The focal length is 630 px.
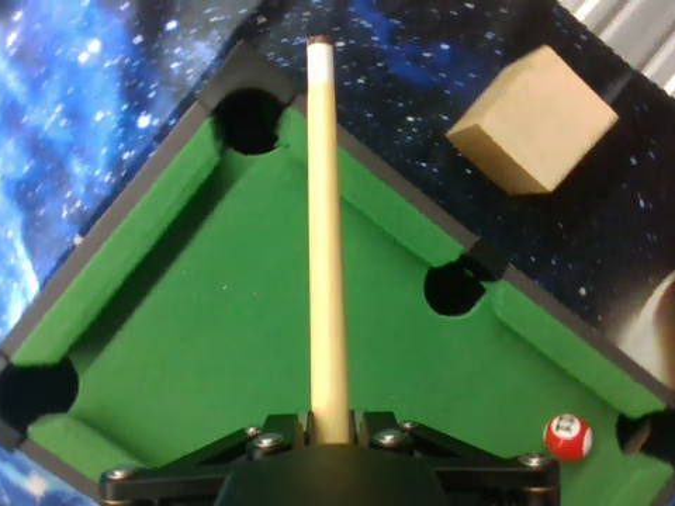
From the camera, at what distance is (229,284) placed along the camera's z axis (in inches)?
13.67

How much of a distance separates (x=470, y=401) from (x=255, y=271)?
142 millimetres

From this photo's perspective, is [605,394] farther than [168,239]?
Yes

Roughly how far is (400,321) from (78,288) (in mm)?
170

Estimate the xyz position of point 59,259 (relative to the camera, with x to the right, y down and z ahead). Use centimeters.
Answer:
(-16.9, 0.4, 39.0)

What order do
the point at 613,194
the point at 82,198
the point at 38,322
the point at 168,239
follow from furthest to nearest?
1. the point at 613,194
2. the point at 82,198
3. the point at 168,239
4. the point at 38,322

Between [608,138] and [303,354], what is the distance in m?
0.249

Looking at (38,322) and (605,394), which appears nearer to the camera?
(38,322)

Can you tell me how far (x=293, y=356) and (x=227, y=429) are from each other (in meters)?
0.053

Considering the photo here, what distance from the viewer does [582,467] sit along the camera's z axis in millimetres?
367

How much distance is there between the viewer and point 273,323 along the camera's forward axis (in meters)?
0.350

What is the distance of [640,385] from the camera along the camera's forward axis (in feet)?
1.156

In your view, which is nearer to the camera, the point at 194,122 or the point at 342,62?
the point at 194,122

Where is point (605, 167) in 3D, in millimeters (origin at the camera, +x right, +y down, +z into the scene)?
(178, -57, 423)

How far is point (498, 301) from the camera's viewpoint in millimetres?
356

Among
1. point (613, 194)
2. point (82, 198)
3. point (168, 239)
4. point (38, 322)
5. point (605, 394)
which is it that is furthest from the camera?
point (613, 194)

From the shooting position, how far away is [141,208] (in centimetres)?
32.4

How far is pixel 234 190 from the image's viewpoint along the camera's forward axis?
34.6 centimetres

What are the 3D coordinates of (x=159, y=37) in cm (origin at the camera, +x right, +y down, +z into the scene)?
(-10.9, -13.2, 39.1)

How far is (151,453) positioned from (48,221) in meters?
0.153

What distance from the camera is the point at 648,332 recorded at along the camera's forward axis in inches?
16.85

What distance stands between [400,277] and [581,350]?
0.352 ft

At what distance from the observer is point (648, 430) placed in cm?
37.0
